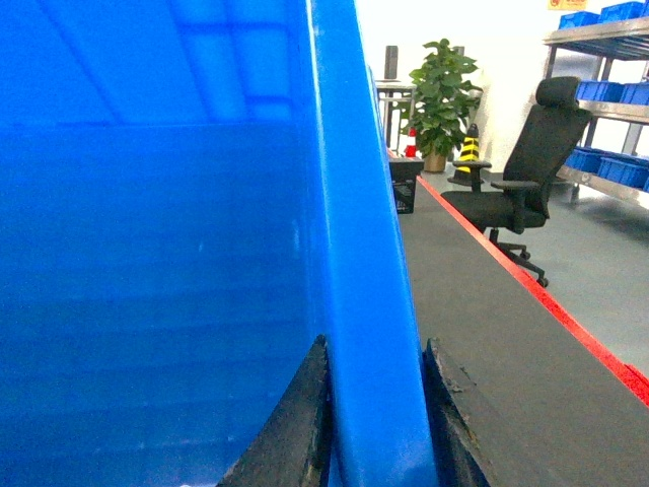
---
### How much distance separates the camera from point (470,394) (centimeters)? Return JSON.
{"estimate_cm": 7.6}

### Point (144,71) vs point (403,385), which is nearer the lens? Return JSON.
{"estimate": "point (403,385)"}

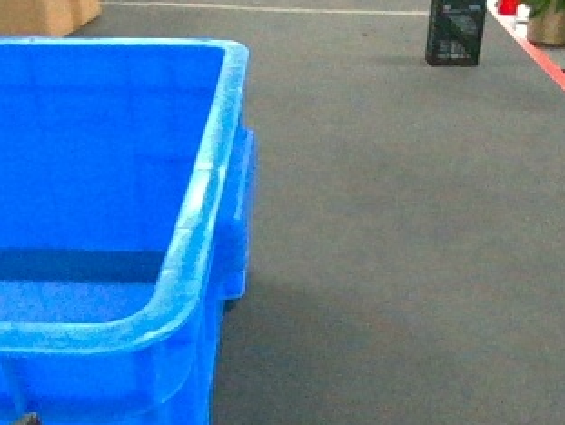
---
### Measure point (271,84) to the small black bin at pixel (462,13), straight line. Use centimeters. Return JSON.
{"estimate_cm": 29.6}

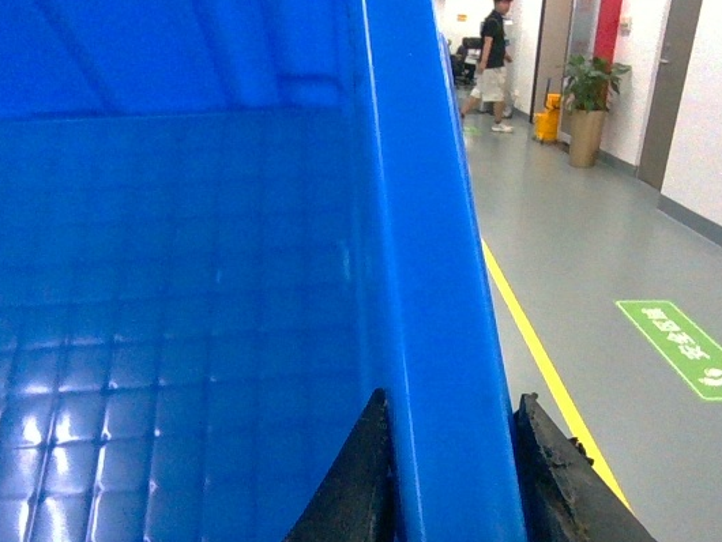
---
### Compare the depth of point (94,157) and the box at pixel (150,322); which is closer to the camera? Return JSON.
{"estimate": "box at pixel (150,322)"}

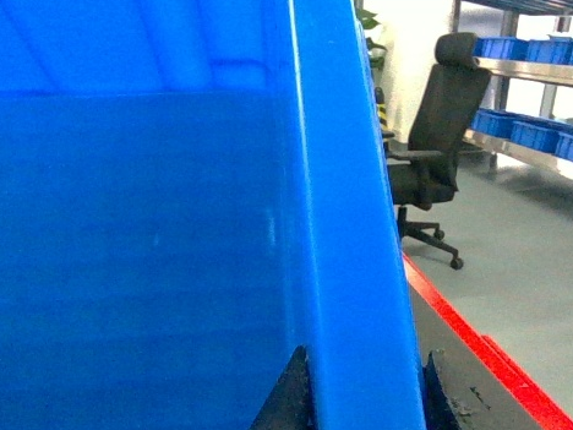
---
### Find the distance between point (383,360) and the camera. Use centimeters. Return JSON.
{"estimate_cm": 7.4}

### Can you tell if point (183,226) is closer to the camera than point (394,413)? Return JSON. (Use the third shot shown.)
{"estimate": false}

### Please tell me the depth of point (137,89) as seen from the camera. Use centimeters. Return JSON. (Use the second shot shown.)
{"estimate_cm": 49.0}

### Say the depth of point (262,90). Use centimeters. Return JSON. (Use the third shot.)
{"estimate_cm": 28.5}

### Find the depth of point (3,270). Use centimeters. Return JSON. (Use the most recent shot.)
{"estimate_cm": 25.2}

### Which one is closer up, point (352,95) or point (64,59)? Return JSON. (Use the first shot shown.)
{"estimate": "point (352,95)"}

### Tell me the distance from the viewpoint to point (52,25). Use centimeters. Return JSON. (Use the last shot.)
{"estimate_cm": 25.5}

